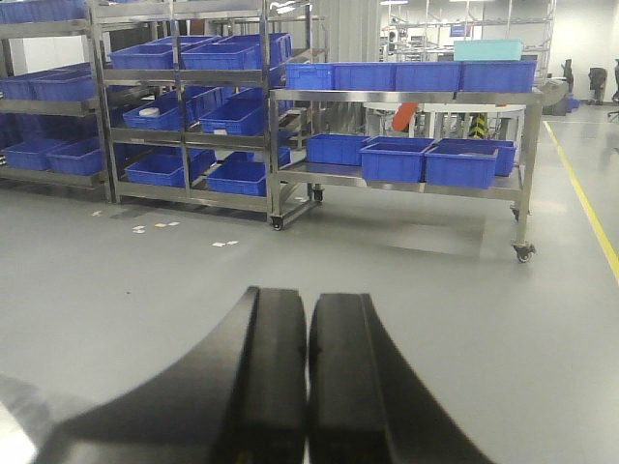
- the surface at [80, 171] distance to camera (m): 3.30
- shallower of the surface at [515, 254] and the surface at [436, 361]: surface at [436, 361]
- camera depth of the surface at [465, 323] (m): 1.94
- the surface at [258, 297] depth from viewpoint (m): 0.11
